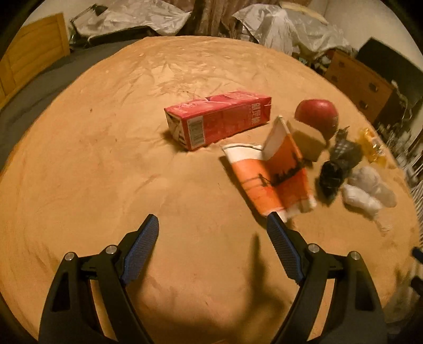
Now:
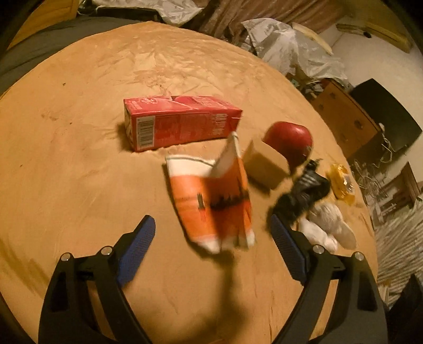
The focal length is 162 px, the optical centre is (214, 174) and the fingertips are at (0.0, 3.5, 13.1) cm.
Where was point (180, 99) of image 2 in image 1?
[215, 98]
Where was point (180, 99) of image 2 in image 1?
[214, 98]
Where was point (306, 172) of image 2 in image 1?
[339, 141]
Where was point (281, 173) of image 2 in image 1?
[319, 145]
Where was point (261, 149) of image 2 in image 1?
[297, 127]
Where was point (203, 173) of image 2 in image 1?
[256, 156]
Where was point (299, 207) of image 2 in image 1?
[341, 173]
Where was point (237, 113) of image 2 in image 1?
[267, 100]
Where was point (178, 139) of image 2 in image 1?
[225, 133]
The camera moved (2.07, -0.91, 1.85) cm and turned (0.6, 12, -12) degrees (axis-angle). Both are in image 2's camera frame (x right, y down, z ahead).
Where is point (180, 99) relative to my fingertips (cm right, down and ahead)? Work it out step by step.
Same point in image 1: (215, 98)
Lens distortion: too large to triangulate
Depth ≈ 15.5 cm
Right of the camera ≈ -3.5 cm
Down from the camera ≈ -8.0 cm
From the fingertips = (right, down, depth) − fingertips = (-3.5, -8.0, 15.5) − (0.0, 3.5, 13.1) = (-3.5, -11.5, 2.4) cm
Would the fingertips close on that exact spot? no
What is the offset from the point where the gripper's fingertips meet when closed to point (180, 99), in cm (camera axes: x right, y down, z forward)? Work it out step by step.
Same point in image 1: (214, 98)
Lens distortion: too large to triangulate
Depth ≈ 15.3 cm
Right of the camera ≈ -3.5 cm
Down from the camera ≈ -7.8 cm
From the fingertips = (right, down, depth) − fingertips = (-3.5, -7.8, 15.3) − (0.0, 3.5, 13.1) = (-3.5, -11.3, 2.2) cm
Would the fingertips close on that exact spot? no
